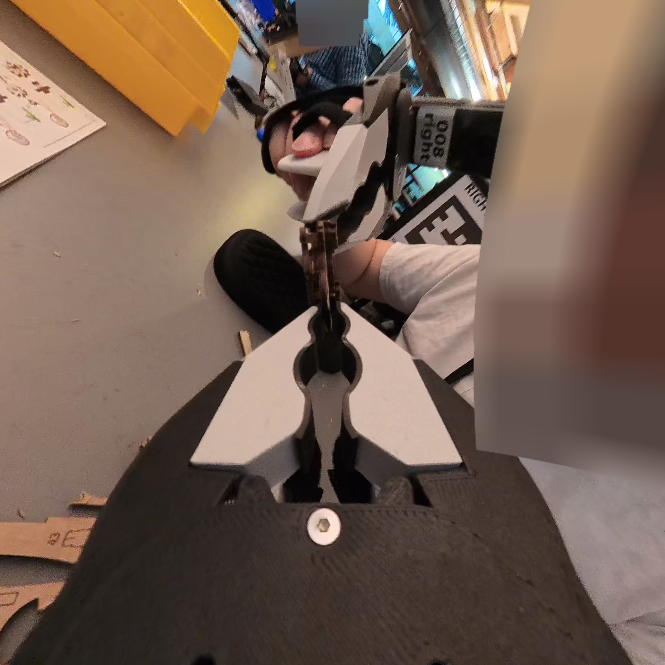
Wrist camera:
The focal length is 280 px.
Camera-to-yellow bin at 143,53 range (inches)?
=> 10.1
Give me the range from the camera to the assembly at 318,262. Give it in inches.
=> 5.0
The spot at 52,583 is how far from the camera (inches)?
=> 3.9
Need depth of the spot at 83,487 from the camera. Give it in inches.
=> 4.7
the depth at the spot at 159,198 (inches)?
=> 9.7
